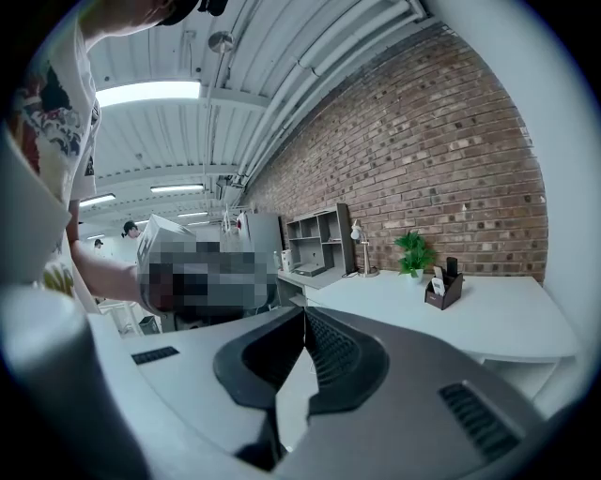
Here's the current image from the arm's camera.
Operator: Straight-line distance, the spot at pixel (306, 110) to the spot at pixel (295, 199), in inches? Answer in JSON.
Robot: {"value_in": 44.6}
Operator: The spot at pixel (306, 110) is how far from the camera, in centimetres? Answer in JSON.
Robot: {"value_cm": 134.9}
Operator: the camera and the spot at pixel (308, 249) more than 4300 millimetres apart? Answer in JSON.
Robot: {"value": false}
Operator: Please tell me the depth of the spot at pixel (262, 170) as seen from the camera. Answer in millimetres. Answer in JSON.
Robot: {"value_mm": 2714}
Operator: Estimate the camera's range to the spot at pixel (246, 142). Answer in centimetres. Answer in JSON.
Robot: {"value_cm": 224.1}
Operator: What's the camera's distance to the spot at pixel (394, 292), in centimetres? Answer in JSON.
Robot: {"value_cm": 65.5}
